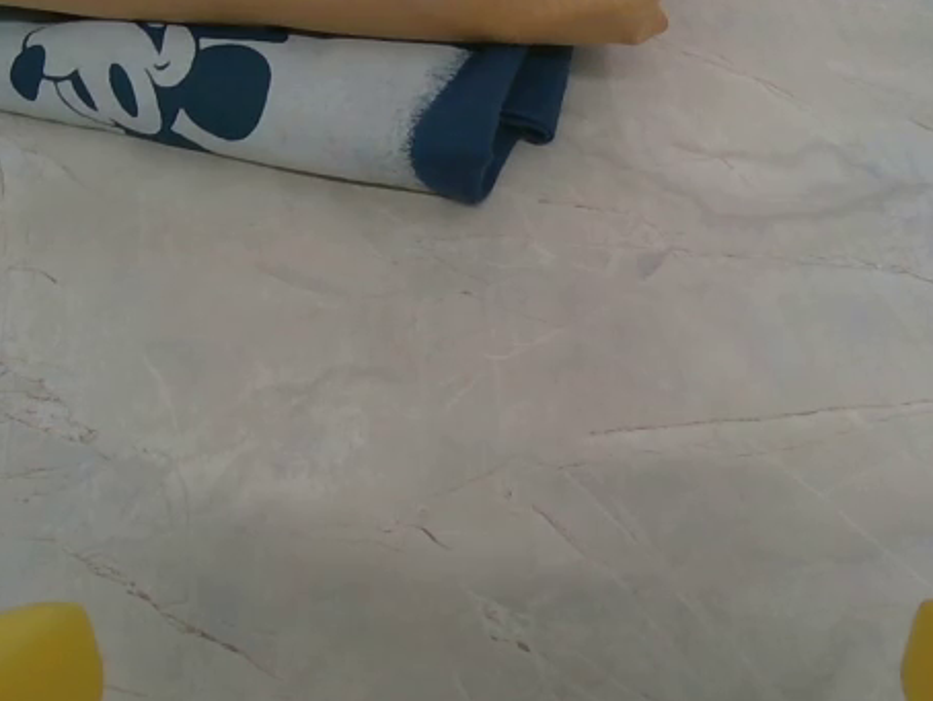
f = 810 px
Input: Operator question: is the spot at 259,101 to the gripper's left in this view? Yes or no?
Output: yes
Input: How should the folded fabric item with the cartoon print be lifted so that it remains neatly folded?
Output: Grip all layers together gently
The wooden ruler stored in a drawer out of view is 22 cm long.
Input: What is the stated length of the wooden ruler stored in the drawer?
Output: 22 cm
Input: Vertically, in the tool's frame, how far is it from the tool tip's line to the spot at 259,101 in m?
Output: up by 0.04
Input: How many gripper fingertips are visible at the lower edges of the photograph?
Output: Two
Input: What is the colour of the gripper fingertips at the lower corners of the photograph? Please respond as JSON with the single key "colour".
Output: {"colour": "yellow"}
